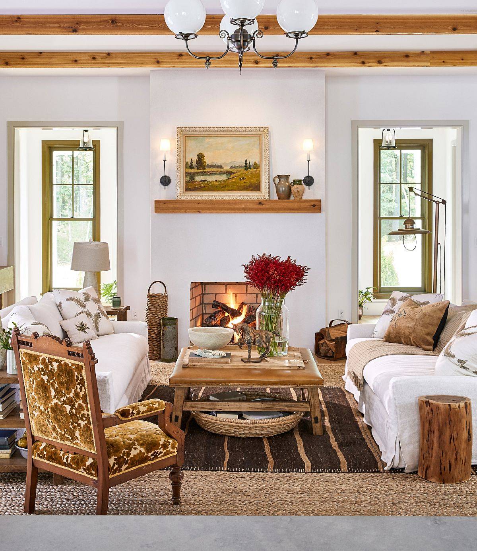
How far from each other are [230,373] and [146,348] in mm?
1468

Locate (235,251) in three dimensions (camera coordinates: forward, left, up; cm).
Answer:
(593, 3, 26)

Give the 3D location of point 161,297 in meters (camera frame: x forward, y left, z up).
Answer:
(5.68, 0.82, -0.24)

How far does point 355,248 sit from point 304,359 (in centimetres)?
263

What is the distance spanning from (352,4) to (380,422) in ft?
11.0

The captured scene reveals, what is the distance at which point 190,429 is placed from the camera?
3594 millimetres

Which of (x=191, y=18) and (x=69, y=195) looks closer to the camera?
(x=191, y=18)

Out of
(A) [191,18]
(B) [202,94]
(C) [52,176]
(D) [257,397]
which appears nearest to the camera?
(A) [191,18]

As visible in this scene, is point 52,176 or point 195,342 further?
point 52,176

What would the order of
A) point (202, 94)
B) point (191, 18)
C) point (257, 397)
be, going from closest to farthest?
point (191, 18) < point (257, 397) < point (202, 94)

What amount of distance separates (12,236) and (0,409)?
384 centimetres

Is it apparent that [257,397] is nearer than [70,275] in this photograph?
Yes

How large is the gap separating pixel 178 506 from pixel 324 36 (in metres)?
4.29

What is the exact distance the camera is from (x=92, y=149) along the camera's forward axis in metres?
7.04

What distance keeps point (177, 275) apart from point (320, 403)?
2.51 m

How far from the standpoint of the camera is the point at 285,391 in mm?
4578

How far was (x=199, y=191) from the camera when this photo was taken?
5836 millimetres

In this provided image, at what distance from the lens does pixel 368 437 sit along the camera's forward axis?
3.47 meters

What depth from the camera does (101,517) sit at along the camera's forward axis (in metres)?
0.70

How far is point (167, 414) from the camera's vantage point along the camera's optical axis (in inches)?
97.9

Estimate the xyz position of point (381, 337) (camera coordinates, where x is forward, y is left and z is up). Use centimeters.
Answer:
(445, -119, -51)

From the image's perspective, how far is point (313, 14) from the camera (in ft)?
9.54

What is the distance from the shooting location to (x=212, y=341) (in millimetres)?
3863
